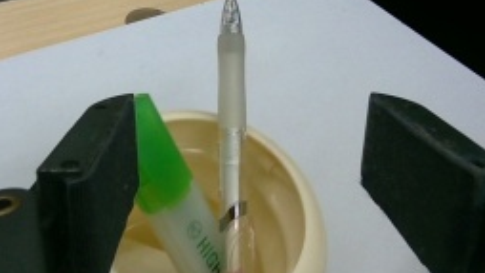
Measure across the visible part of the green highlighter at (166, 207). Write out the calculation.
Actual size ≈ 2.4 cm
Opposite edges: (148, 218), (200, 189)
Apparent size = √((200 − 148)² + (218 − 189)²) = 60 px
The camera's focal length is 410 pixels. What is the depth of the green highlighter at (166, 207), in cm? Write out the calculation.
Distance from the camera = focal length × actual size ÷ apparent size = 410 × 2.4 ÷ 60 = 16.4 cm
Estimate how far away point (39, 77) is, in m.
0.304
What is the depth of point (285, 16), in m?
0.433
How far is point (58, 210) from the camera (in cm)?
6.8
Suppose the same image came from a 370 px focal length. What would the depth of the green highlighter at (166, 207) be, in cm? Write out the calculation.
Distance from the camera = focal length × actual size ÷ apparent size = 370 × 2.4 ÷ 60 = 14.8 cm
